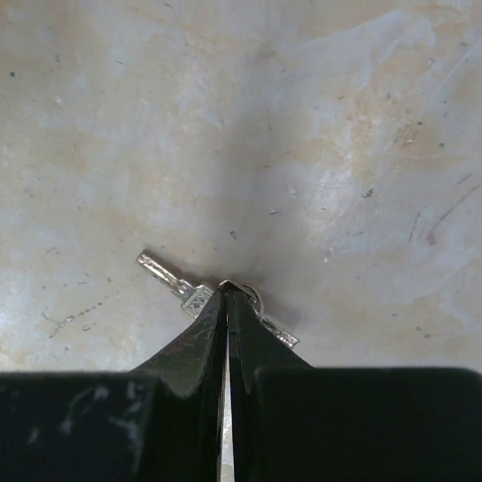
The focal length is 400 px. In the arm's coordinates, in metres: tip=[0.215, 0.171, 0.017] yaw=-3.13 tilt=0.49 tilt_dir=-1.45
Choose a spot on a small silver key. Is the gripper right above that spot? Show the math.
Small silver key: at (162, 268)
Going straight down, the gripper lands at: (231, 287)
Gap right in the picture ≈ -0.027 m
Gap up in the picture ≈ 0.007 m
Picture right, in the arm's axes = (cos(yaw), sin(yaw)) = (cos(-3.13), sin(-3.13)) = (-1.000, -0.012)
Picture up, in the arm's axes = (-sin(yaw), cos(yaw)) = (0.012, -1.000)
Move = gap right × picture right + gap up × picture up = -0.027 × (-1.000, -0.012) + 0.007 × (0.012, -1.000) = (0.027, -0.007) m
Goal = tip + move = (0.215, 0.171) + (0.027, -0.007) = (0.242, 0.164) m
Distance to move = √(0.027² + (-0.007)²) = 0.028 m
Lined up (within 0.02 m)? 0.028 ≥ 0.02, so no
